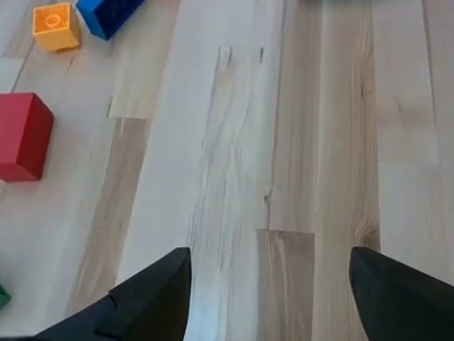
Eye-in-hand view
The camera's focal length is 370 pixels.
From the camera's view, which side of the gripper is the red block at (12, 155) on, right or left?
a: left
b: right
a
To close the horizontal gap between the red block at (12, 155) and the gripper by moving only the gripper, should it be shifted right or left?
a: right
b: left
b
